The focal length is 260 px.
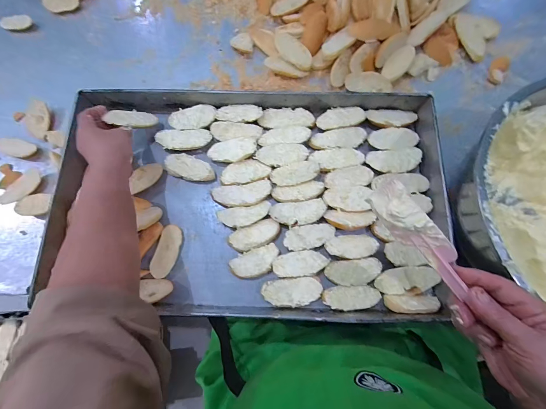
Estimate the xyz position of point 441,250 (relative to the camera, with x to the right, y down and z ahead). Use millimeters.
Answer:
(160, 44, 242)

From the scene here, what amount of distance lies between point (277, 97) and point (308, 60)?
0.365ft

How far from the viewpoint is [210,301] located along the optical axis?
0.41m

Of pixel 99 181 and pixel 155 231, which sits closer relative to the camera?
pixel 99 181

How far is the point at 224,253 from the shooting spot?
1.418 ft

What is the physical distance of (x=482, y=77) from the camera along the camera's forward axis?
507 mm

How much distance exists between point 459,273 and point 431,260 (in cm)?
2.5

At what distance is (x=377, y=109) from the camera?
469 millimetres

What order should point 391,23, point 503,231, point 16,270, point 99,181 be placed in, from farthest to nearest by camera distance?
point 391,23, point 16,270, point 503,231, point 99,181

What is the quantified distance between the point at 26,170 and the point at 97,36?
322 millimetres

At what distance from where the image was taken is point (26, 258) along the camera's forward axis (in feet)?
1.46

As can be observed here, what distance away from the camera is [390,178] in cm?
43.0

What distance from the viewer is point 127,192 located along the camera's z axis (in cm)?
35.7

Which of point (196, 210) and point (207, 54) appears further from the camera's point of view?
point (207, 54)

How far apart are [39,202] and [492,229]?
69.8cm

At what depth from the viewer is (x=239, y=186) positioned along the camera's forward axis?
44.1 cm

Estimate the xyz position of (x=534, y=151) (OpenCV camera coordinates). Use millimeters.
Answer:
(423, -85, 413)

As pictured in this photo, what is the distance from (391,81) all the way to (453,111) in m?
0.13

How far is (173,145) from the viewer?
1.484 feet

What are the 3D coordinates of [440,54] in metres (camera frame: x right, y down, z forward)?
(0.338, -0.303, 0.517)

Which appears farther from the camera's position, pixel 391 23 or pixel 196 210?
pixel 391 23

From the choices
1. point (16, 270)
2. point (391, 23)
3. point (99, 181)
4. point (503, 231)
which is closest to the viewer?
point (99, 181)

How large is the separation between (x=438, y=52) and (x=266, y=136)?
0.40m
